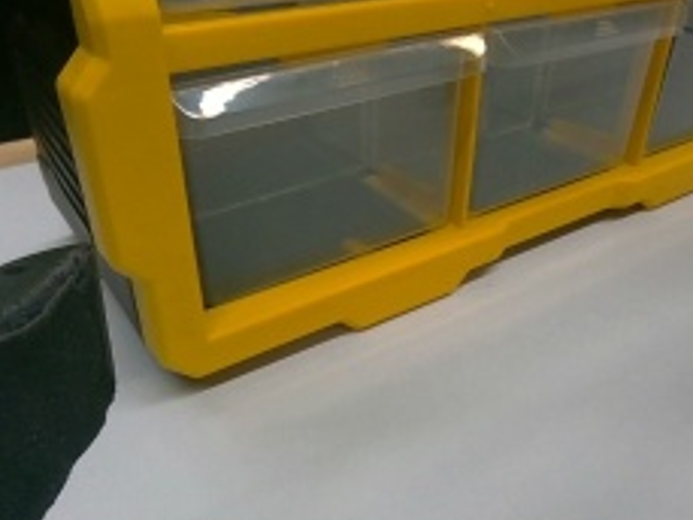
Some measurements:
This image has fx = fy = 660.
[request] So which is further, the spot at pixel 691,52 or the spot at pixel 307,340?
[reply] The spot at pixel 691,52.
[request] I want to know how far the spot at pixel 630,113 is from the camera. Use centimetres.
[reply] 32.4 centimeters.
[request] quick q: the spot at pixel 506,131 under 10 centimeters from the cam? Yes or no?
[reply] No.
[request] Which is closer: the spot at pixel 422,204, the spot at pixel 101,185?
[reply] The spot at pixel 101,185.
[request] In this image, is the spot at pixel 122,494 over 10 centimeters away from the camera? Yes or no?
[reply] Yes.
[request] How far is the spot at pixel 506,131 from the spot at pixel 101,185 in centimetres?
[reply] 17.0 centimeters.
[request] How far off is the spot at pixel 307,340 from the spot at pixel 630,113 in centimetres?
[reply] 19.9 centimeters.
